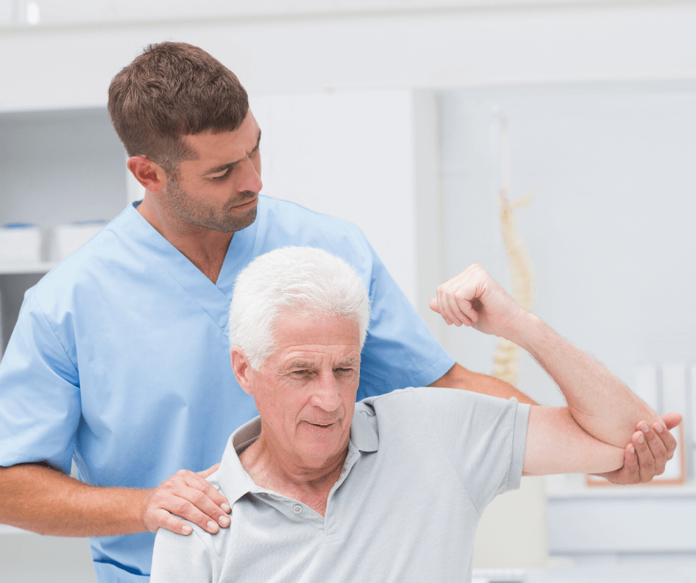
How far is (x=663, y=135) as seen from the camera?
500 centimetres

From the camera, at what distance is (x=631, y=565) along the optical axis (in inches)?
191

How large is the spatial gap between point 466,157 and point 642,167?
0.62 metres

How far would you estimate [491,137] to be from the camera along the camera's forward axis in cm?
507

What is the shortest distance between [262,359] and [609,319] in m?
3.13

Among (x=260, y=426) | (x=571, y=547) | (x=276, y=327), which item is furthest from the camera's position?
(x=571, y=547)

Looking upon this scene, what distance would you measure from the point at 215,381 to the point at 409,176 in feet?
5.49

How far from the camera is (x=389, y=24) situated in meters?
4.75

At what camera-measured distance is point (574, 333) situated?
512 cm

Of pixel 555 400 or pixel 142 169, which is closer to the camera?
pixel 142 169

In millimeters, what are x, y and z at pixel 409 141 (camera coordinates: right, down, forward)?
(181, -439, 4191)

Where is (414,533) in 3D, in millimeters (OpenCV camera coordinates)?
(101, 369, 2187)

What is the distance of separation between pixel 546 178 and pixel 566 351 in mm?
2900

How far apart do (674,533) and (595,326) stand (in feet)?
2.56

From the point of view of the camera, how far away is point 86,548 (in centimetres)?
515

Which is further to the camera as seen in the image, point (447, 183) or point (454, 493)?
point (447, 183)

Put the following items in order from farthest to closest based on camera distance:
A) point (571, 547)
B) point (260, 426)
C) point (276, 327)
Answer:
point (571, 547) > point (260, 426) > point (276, 327)

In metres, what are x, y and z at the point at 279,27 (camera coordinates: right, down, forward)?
(-0.23, -0.90, 4.86)

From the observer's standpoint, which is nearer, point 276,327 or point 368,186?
point 276,327

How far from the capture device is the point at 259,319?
6.91 ft

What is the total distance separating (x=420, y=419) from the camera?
92.5 inches

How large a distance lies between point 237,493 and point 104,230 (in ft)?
2.73

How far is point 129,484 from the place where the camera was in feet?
8.80
